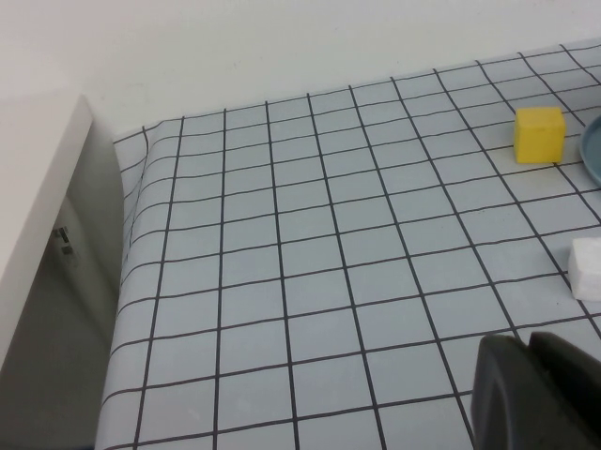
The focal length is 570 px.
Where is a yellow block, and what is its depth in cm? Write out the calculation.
Pixel: (539, 126)
Edge pixels: (539, 108), (539, 162)
Apparent size = 162 − 108 = 54 px
Real size ≈ 5.1 cm
Depth = focal length × real size / apparent size = 570 × 5.1 / 54 = 53.8 cm
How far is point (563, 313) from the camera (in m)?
0.399
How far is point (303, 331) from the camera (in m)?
0.420
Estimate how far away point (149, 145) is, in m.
0.701
